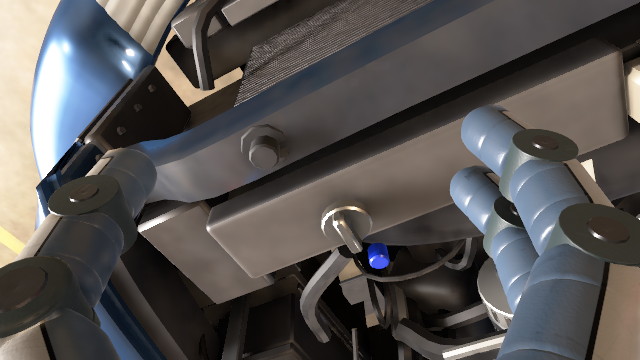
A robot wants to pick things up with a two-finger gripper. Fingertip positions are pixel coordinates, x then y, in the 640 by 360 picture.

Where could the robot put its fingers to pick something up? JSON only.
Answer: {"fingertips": [[310, 221], [379, 213]]}

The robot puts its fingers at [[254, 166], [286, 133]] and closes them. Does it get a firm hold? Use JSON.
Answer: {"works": true}

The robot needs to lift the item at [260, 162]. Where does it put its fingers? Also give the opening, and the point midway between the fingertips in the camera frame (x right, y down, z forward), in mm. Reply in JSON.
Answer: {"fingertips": [[253, 173], [282, 121]], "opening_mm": 65, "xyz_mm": [-48, -29, 384]}

